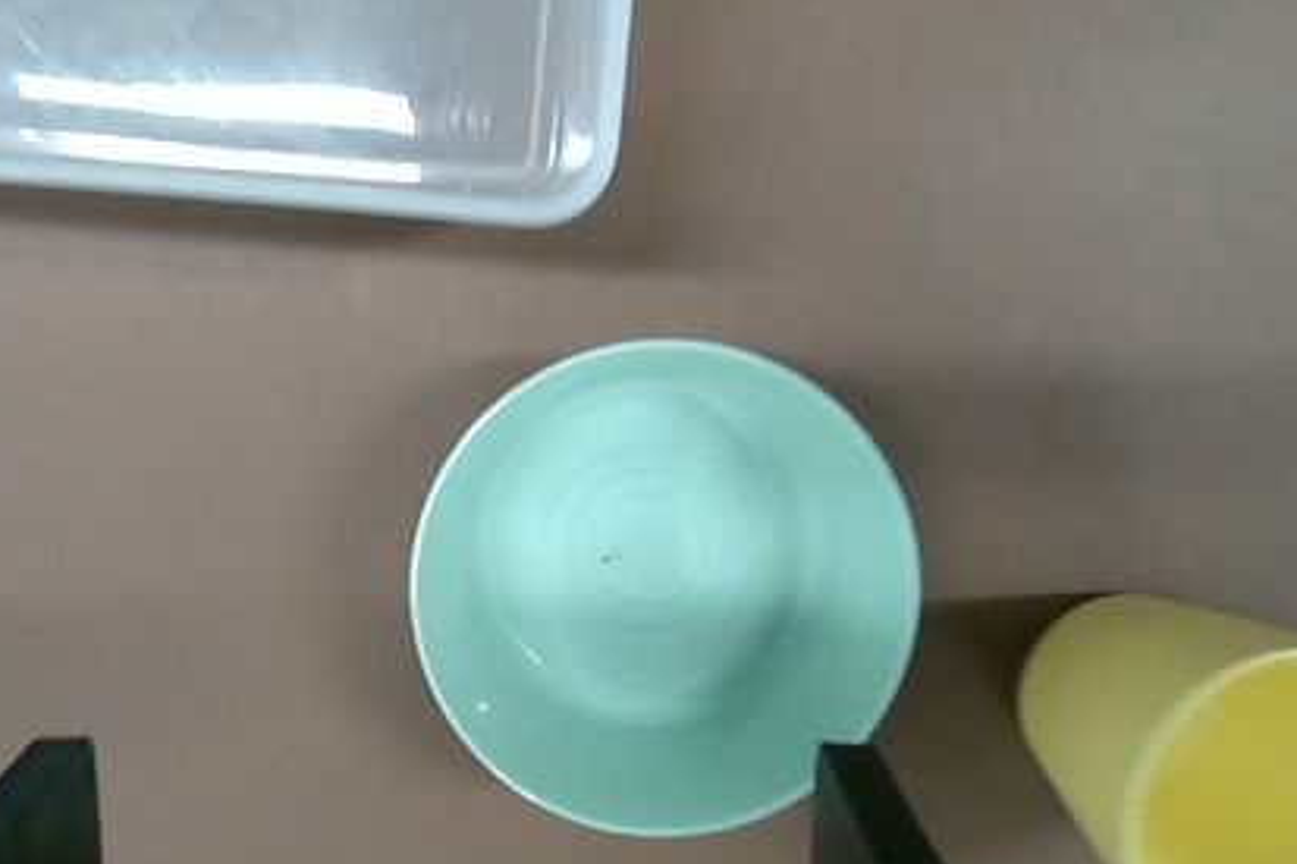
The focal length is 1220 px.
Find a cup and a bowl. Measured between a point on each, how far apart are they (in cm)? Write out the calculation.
Cup: pixel (1286, 796), depth ≈ 29.7 cm
Bowl: pixel (664, 563), depth ≈ 33.0 cm
Offset across the image ≈ 15.9 cm
Depth offset = 33.0 - 29.7 = 3.3 cm
Distance = sqrt(offset across the image^2 + depth offset^2) = sqrt(15.9^2 + 3.3^2) = 16.2 cm
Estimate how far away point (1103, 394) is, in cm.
32.7
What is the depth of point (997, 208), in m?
0.324
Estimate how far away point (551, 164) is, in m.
0.321
